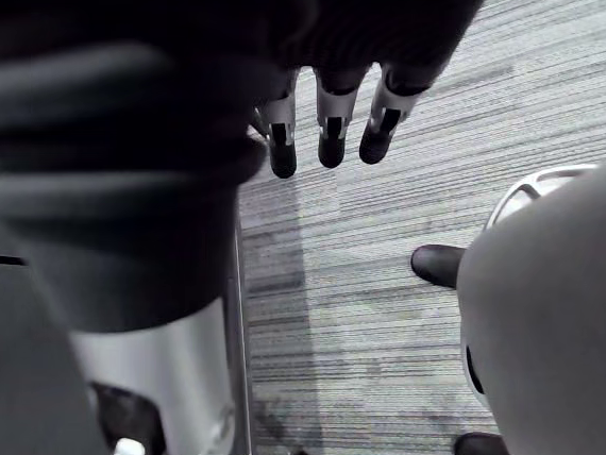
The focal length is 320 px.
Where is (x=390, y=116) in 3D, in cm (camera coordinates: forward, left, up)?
(13.8, -3.6, 4.6)

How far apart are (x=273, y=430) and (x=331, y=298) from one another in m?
0.288

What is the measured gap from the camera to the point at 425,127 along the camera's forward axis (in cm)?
65.1

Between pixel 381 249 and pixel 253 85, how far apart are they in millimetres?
598

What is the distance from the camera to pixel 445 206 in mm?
611

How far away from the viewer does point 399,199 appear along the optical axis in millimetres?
640

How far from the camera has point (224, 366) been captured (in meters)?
0.076

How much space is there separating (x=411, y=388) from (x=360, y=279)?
0.703ft

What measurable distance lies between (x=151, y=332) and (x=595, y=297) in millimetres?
164

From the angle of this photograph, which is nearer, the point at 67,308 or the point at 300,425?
the point at 67,308

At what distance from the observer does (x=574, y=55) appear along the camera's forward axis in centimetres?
58.1

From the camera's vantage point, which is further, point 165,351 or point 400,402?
point 400,402

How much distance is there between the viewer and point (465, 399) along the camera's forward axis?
53.9 cm

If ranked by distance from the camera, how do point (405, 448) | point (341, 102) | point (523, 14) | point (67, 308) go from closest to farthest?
point (67, 308), point (341, 102), point (405, 448), point (523, 14)

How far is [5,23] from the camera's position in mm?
41

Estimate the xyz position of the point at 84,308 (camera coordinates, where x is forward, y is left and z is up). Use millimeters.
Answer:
(59, 41, -15)

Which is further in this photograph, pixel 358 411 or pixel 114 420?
pixel 358 411

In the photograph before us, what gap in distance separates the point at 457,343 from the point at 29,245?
628mm

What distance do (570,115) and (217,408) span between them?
727mm

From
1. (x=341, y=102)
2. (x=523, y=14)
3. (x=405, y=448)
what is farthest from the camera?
(x=523, y=14)

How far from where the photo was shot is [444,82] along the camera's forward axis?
653 millimetres

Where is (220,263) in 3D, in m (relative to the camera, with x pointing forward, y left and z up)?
(0.069, 0.018, -0.008)

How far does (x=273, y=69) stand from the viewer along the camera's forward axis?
62 millimetres
